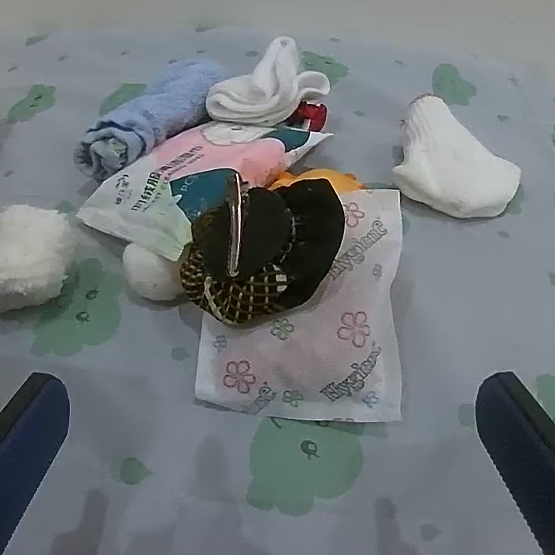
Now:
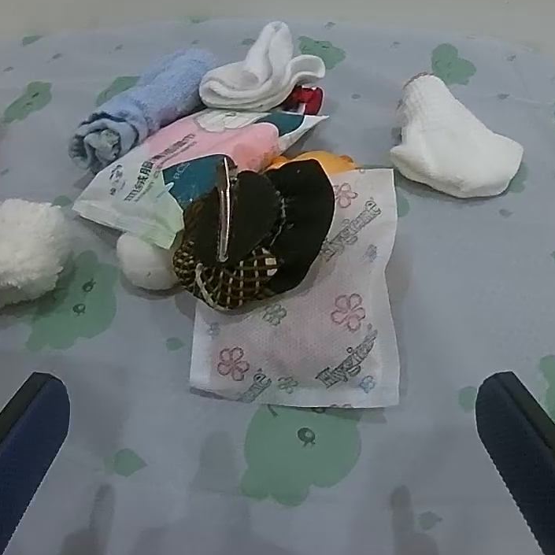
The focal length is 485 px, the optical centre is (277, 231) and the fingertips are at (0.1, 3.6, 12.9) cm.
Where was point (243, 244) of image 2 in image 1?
[254, 260]
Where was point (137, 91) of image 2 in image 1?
[145, 101]
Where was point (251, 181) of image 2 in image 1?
[262, 198]
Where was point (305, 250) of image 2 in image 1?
[315, 268]
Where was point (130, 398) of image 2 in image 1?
[134, 407]
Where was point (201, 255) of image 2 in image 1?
[211, 269]
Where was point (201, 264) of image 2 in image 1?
[210, 278]
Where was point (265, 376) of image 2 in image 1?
[271, 389]
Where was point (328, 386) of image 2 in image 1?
[332, 400]
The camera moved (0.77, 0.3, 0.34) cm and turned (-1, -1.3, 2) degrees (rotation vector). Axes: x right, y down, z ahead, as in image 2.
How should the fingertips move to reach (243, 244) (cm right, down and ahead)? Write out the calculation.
In image 1: (254, 260)
Lens distortion: small
With the camera's turn undone = (254, 260) rotated by (1, 1.3, -2) degrees = (266, 252)
Disparity in x = 266 − 243 = 23 px
Pixels from centre = 266 − 277 = -11 px
Depth = (focal length × move right − pixels from centre × move ahead) ÷ disparity = (485 × 0.77 − (-11) × 0.34) ÷ 23 = (373.45 − (-3.74)) ÷ 23 = 377.19 ÷ 23 = 16.4 cm
Right of the camera = (x − centre x) × depth ÷ focal length = (243 − 277) × 16.4 ÷ 485 = -1.1 cm
Down from the camera = (y − centre y) × depth ÷ focal length = (244 − 231) × 16.4 ÷ 485 = 0.4 cm
Offset = (right, down, depth) − fingertips = (-1.1, 0.4, 16.4) − (0.1, 3.6, 12.9) = (-1.2, -3.2, 3.5) cm
Would closing now pinch that exact spot? no
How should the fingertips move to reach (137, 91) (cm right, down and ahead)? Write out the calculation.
In image 1: (145, 101)
Lens distortion: too large to triangulate
Depth by eye ≈ 25.3 cm
Right of the camera ≈ -7.8 cm
Down from the camera ≈ -7.8 cm
Offset = (right, down, depth) − fingertips = (-7.8, -7.8, 25.3) − (0.1, 3.6, 12.9) = (-7.9, -11.4, 12.4) cm
Would closing now pinch that exact spot? no
